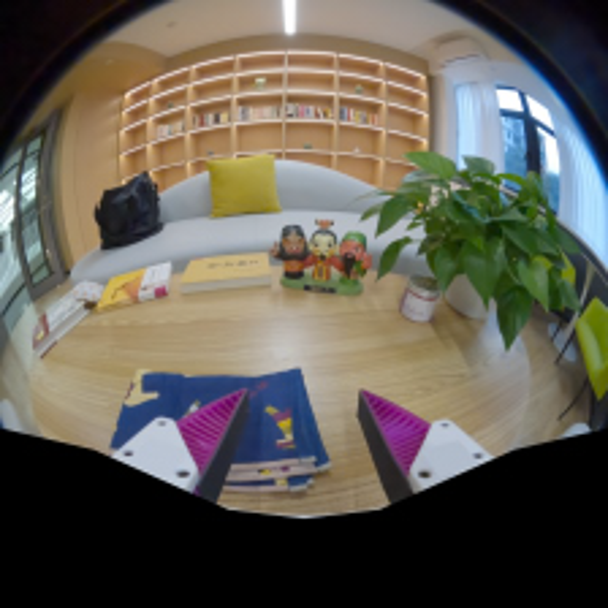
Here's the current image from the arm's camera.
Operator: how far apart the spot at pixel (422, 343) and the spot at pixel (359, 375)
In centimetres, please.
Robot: approximately 14.2 centimeters
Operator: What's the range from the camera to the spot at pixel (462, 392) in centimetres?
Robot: approximately 27.9 centimeters
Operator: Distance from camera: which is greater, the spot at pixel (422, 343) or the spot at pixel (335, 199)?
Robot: the spot at pixel (335, 199)
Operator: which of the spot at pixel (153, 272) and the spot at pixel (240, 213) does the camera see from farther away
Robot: the spot at pixel (240, 213)
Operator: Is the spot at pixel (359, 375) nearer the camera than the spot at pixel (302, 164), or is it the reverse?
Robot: the spot at pixel (359, 375)
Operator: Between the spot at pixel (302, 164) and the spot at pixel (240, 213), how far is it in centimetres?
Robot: approximately 54.3 centimeters
